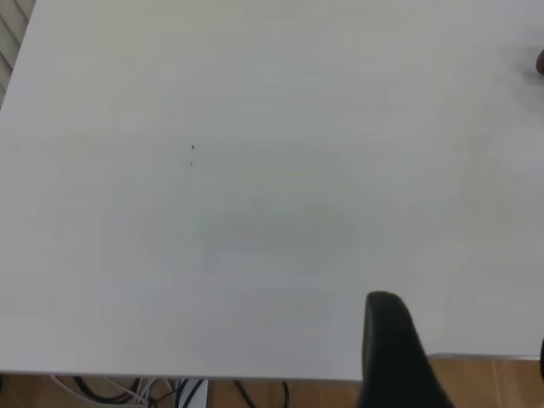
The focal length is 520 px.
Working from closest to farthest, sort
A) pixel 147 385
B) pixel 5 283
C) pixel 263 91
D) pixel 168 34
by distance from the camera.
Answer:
1. pixel 5 283
2. pixel 263 91
3. pixel 168 34
4. pixel 147 385

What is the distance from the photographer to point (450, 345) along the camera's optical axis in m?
0.463

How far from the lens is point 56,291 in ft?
1.622

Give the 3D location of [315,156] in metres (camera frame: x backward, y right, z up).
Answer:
(-0.556, 0.041, 0.057)

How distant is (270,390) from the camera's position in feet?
3.817

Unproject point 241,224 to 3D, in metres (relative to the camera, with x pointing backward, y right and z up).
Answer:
(-0.522, -0.036, -0.015)

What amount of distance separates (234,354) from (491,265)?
0.254m

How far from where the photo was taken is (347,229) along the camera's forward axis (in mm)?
517

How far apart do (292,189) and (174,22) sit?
0.277m

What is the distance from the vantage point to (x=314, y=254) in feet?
1.657

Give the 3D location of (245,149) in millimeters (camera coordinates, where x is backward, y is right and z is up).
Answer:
(-562, -35, 66)

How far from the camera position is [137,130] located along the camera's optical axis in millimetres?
576

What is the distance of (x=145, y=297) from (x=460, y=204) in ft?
1.054

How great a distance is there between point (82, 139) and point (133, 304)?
20.2 cm

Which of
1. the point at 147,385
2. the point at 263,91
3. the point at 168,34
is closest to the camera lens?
the point at 263,91

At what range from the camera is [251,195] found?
53.7 cm

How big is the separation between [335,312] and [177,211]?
18.8 centimetres

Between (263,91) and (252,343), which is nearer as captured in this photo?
(252,343)

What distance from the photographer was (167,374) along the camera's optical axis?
1.505 feet

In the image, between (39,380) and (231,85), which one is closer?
(231,85)

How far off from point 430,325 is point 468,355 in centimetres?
4.0

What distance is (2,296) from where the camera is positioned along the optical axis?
1.619 feet
